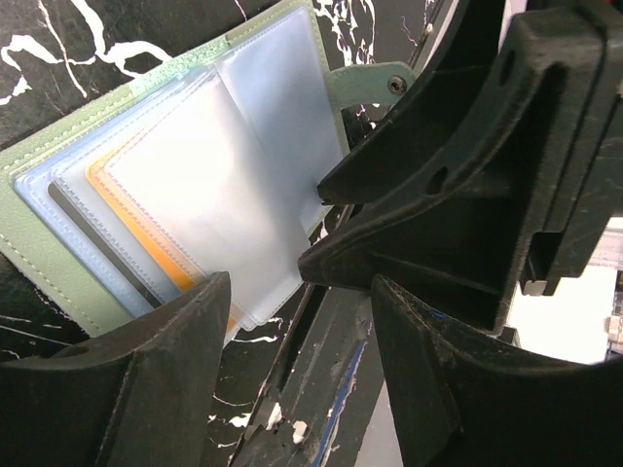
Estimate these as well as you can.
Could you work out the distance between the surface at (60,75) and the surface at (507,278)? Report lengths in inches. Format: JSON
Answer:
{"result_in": 5.8}
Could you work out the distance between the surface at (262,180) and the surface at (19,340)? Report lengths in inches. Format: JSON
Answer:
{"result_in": 3.9}
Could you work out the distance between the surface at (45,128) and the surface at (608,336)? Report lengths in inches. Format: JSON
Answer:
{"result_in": 92.3}
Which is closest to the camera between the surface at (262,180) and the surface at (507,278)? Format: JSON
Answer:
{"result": "surface at (507,278)"}
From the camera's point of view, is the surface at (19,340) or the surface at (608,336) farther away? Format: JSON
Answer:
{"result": "surface at (608,336)"}
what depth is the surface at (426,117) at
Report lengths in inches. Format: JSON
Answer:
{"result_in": 6.3}
